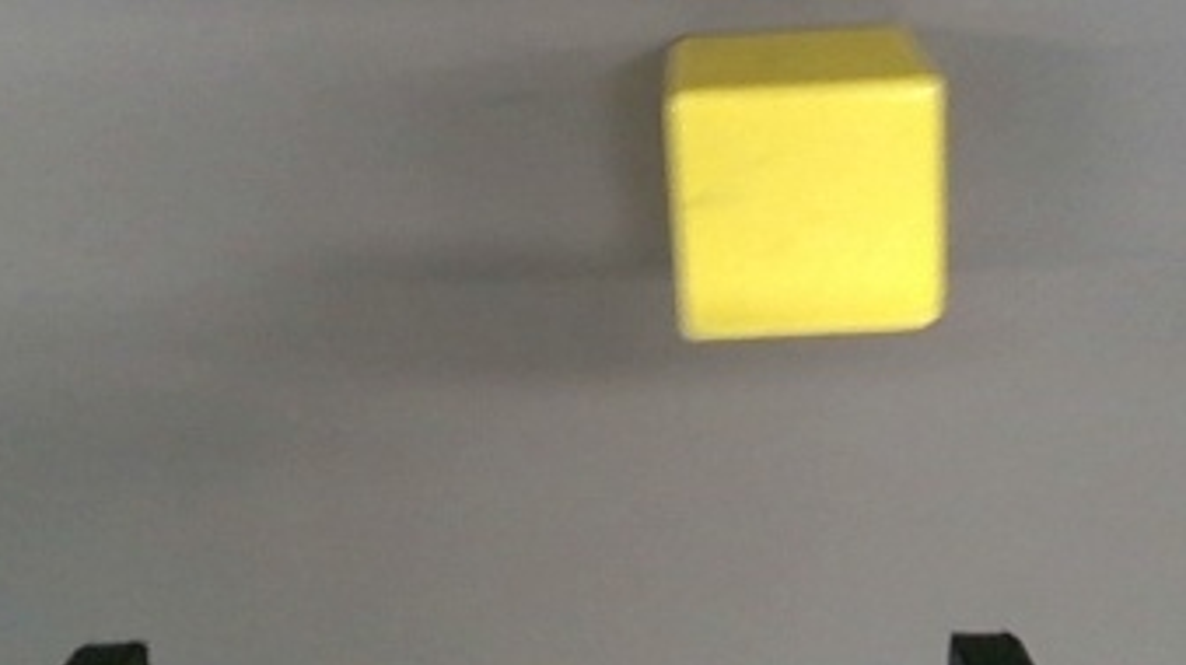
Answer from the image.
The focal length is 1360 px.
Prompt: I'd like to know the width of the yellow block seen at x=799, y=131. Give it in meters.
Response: 0.05

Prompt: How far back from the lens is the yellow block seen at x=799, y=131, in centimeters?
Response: 25

